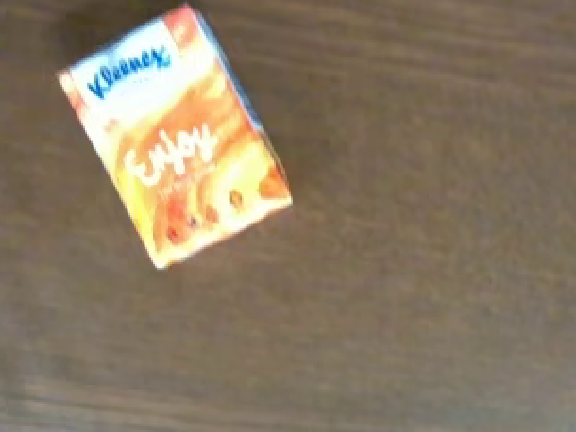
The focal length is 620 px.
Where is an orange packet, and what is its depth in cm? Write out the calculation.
Position in the image: (153, 93)
Edges: (125, 36), (228, 234)
Size in the image = √((228 - 125)² + (234 - 36)²) = 223 px
True size ≈ 7.4 cm
Depth = focal length · true size / size in the image = 620 · 7.4 / 223 = 20.6 cm
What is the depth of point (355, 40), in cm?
22.4
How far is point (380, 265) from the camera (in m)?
0.24
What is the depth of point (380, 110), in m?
0.23
